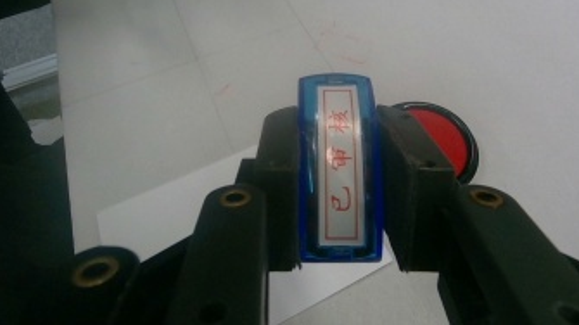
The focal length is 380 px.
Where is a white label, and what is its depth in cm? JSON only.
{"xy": [341, 180], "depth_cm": 9.0}
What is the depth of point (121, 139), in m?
0.27
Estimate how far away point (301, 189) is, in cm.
9.1
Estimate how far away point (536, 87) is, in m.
0.27
